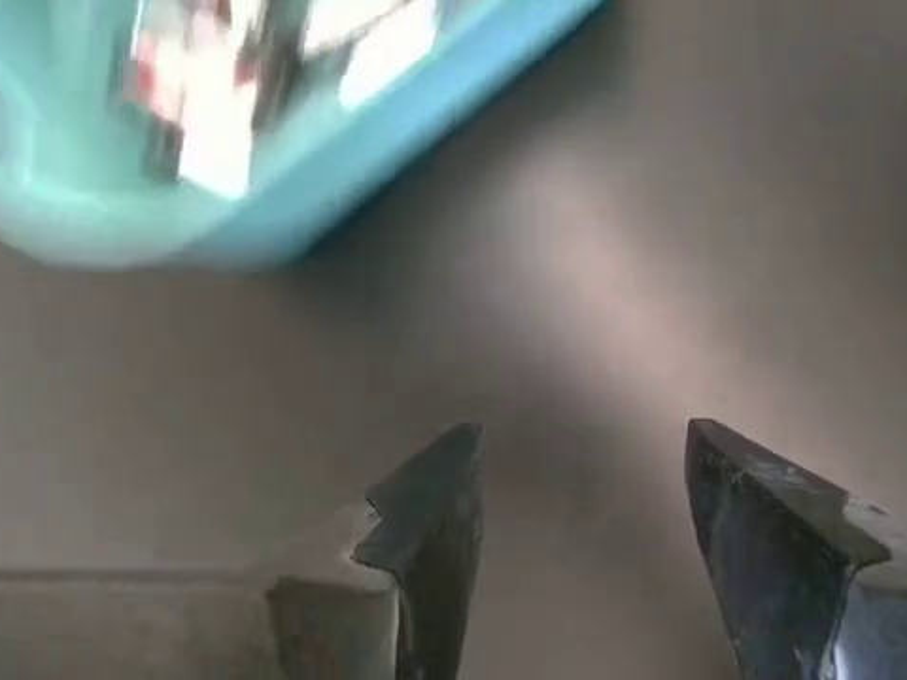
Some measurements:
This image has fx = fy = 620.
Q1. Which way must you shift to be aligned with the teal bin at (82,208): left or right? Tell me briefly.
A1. The teal bin at (82,208)? left.

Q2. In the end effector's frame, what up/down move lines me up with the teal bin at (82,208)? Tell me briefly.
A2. It's 3.4 centimetres up.

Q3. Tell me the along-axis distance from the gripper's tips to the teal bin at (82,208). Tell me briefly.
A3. Approx. 5.9 centimetres.

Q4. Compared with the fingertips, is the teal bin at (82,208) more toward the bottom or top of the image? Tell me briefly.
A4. The teal bin at (82,208) is nearer the top of the image than the fingertips.

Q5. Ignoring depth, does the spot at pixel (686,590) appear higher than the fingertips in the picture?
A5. No.

